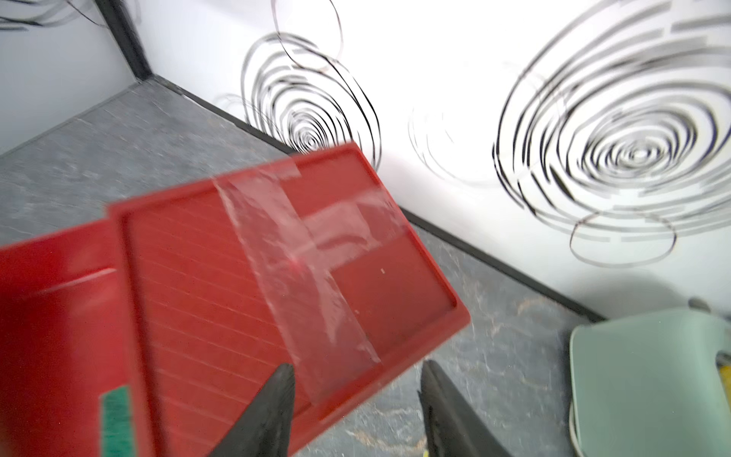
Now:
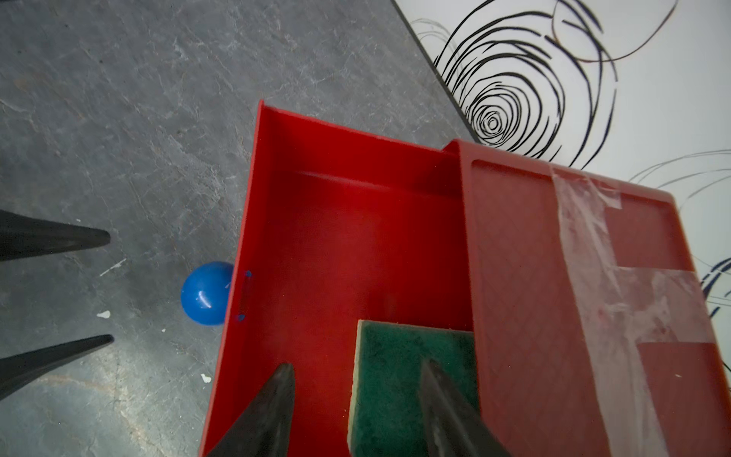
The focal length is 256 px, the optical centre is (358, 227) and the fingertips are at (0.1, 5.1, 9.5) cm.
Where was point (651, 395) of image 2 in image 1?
[348, 305]
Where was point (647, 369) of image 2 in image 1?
[342, 284]
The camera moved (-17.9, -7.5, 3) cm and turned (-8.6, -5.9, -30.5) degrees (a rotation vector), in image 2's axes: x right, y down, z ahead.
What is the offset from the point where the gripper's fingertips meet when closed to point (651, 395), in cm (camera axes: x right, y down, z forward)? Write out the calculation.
Match in image 1: (348, 305)
Lens distortion: small
Corrected for the turn = (348, 305) rotated by (8.6, 5.9, 30.5) degrees = (346, 258)
Parallax in x = 346 - 651 = -305 px
Pixels from centre = 346 - 358 = -12 px
Depth = (focal length * move right - pixels from centre * move ahead) / parallax = (256 * (-17.9) - (-12) * 3) / (-305) = (-4582.4 - (-36)) / (-305) = -4546.4 / (-305) = 14.9 cm
Right of the camera ≈ 17.1 cm
Down from the camera ≈ 9.1 cm
Offset = (right, down, depth) - fingertips = (17.1, 9.1, 14.9) - (0.1, 5.1, 9.5) = (17.0, 4.0, 5.4) cm
Between the fingers? no
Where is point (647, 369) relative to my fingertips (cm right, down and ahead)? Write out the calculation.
Match in image 1: (342, 284)
Lens distortion: small
Corrected for the turn = (342, 284) rotated by (8.6, 5.9, 30.5) degrees = (351, 237)
Parallax in x = 351 - 647 = -296 px
Pixels from centre = 351 - 358 = -7 px
Depth = (focal length * move right - pixels from centre * move ahead) / parallax = (256 * (-17.9) - (-7) * 3) / (-296) = (-4582.4 - (-21)) / (-296) = -4561.4 / (-296) = 15.4 cm
Right of the camera ≈ 17.5 cm
Down from the camera ≈ 8.0 cm
Offset = (right, down, depth) - fingertips = (17.5, 8.0, 15.4) - (0.1, 5.1, 9.5) = (17.4, 2.9, 5.9) cm
Between the fingers? no
